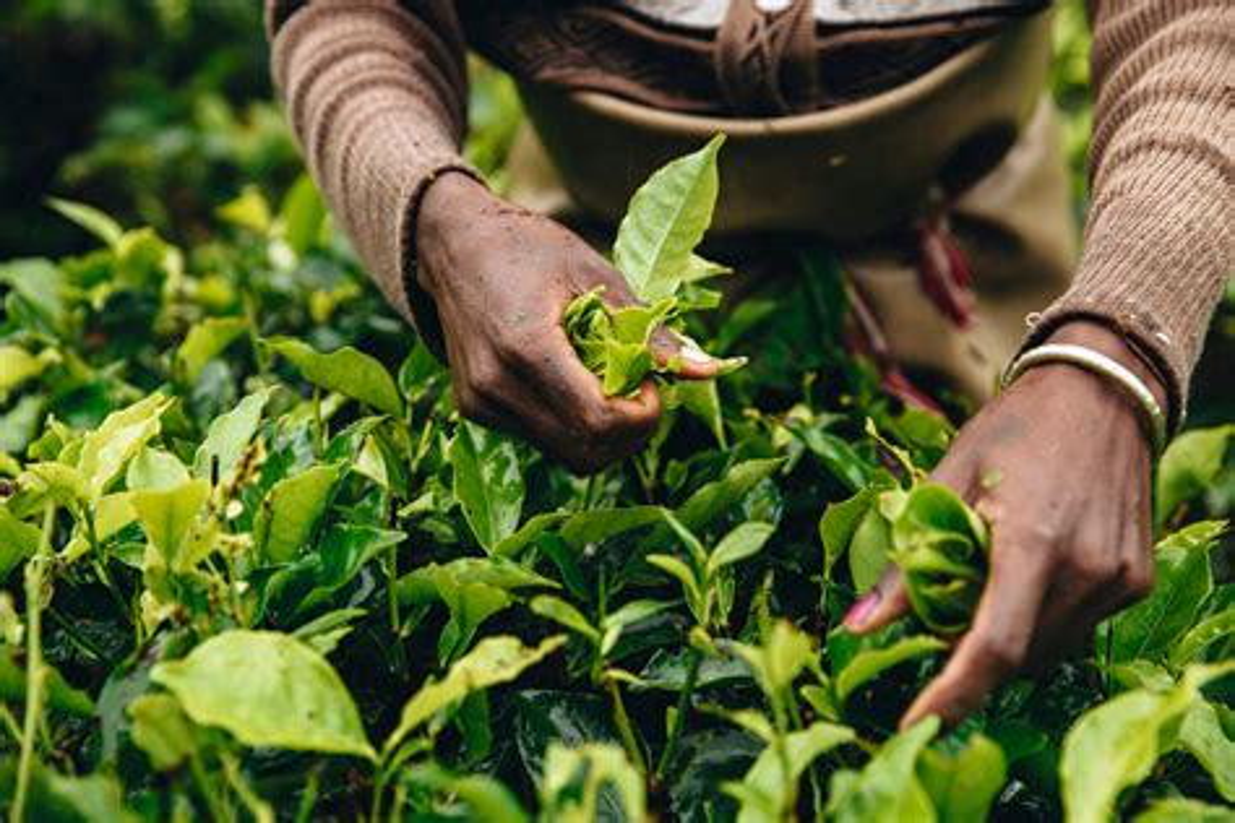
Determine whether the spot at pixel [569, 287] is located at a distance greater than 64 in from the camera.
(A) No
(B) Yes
(A)
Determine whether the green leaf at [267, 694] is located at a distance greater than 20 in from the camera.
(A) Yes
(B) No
(A)
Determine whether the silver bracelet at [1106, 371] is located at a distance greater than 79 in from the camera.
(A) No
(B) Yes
(A)
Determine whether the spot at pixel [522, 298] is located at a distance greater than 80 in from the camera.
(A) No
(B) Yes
(A)
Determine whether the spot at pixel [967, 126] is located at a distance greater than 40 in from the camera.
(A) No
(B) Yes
(B)
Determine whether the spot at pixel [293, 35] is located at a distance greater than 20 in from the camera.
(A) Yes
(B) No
(A)
